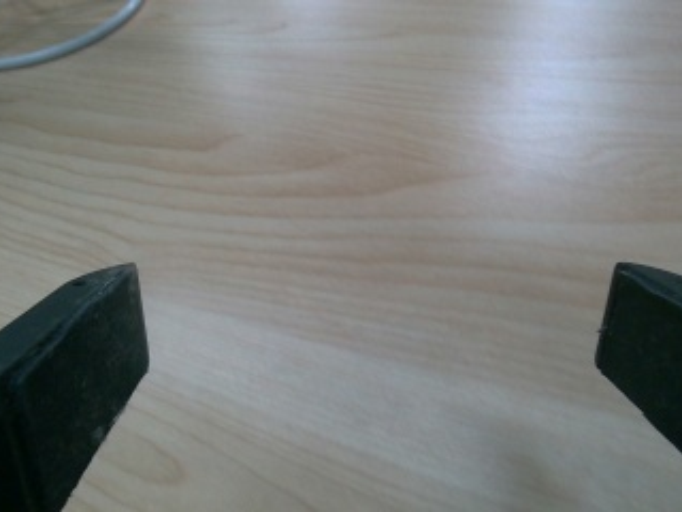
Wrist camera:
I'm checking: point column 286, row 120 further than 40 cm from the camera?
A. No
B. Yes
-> A
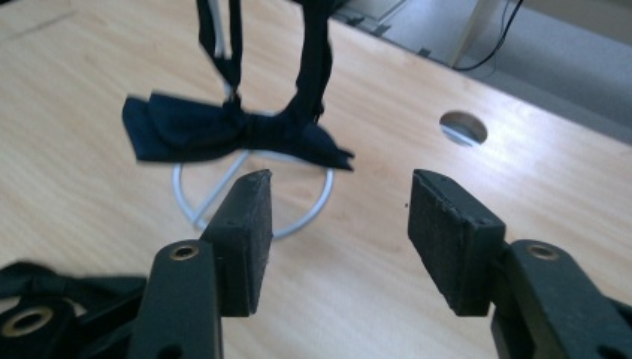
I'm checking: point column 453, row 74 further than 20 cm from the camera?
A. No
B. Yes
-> B
